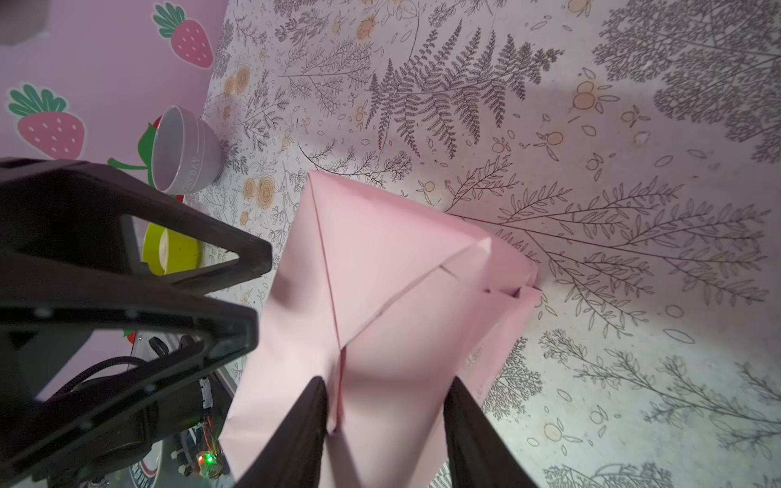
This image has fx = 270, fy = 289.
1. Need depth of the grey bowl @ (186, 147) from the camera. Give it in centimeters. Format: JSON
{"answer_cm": 35.1}
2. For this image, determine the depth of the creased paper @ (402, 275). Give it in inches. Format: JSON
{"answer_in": 3.1}
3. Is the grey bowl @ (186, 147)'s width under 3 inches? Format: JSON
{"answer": false}
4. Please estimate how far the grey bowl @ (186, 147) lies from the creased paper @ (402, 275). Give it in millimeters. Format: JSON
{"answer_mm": 395}
